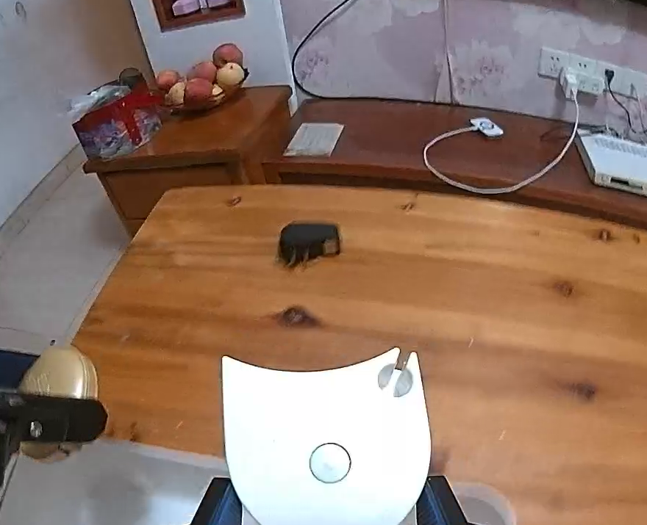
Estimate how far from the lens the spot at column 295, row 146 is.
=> Estimated at 1178 millimetres.
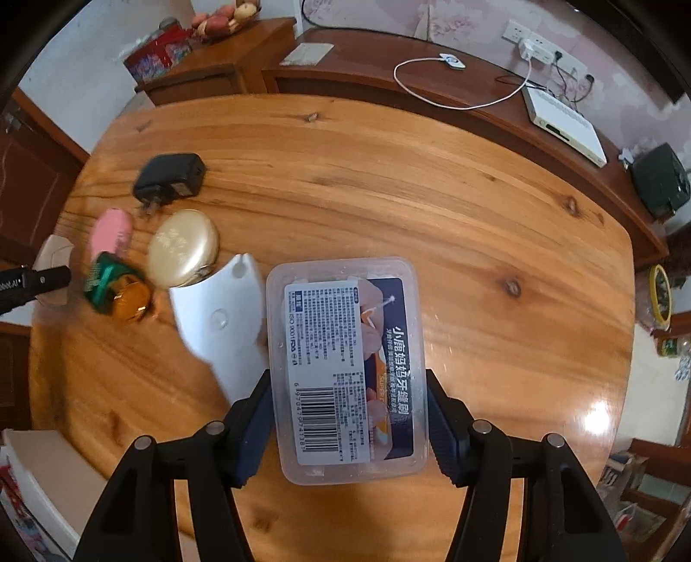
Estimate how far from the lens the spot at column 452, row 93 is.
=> Estimated at 514 millimetres.
